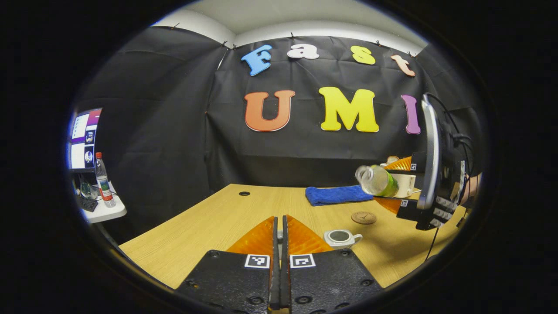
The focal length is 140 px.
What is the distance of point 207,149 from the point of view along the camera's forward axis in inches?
31.20

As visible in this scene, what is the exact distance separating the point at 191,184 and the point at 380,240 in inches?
35.77

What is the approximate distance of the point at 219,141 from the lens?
806mm

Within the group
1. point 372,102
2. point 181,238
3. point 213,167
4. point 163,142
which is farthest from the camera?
point 213,167

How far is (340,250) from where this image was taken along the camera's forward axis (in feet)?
0.221

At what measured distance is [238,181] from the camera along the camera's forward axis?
81.6 cm

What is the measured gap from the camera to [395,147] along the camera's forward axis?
596 mm

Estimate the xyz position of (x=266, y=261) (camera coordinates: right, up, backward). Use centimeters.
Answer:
(-0.7, -6.8, -6.2)

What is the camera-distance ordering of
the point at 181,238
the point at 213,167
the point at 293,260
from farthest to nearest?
the point at 213,167, the point at 181,238, the point at 293,260

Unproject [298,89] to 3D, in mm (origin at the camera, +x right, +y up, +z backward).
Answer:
(117, 472, -715)

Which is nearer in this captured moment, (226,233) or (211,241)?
(211,241)

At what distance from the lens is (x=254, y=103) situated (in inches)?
30.29

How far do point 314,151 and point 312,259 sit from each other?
2.197 feet

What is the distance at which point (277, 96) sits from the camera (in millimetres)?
744

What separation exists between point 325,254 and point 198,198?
0.871 metres

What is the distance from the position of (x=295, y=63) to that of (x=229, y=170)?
90.9 cm

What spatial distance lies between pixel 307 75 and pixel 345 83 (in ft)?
0.780

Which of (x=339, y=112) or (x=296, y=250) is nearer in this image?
(x=296, y=250)

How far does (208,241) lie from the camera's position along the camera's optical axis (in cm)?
24.5

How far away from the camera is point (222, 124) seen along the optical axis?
0.776 meters

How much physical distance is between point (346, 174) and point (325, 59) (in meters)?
0.859

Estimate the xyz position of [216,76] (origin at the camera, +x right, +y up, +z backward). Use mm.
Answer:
(-465, 708, -773)

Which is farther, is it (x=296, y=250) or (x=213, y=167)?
(x=213, y=167)
